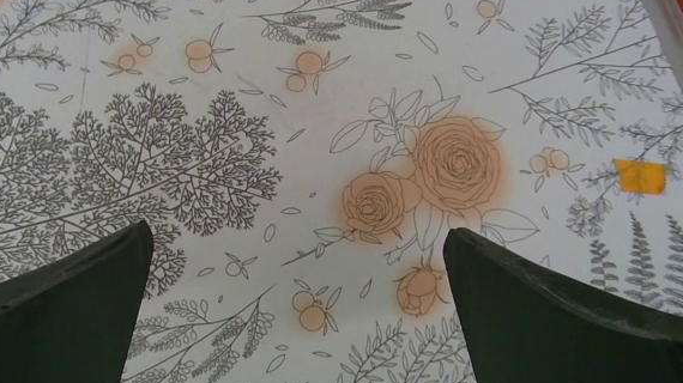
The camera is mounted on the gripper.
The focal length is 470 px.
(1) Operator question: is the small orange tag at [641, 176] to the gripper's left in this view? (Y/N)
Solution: N
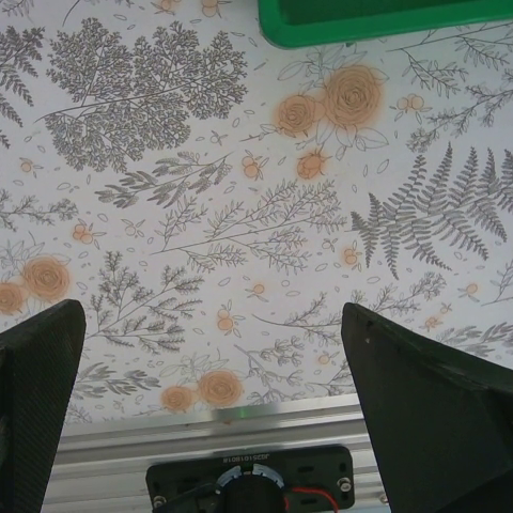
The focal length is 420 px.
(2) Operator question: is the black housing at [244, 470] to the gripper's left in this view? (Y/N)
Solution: N
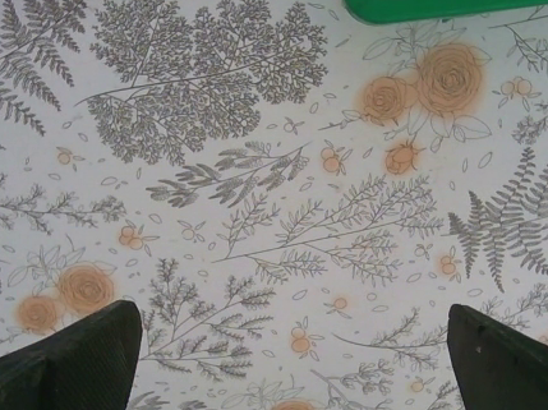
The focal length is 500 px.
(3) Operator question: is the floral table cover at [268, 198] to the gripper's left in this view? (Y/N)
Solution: Y
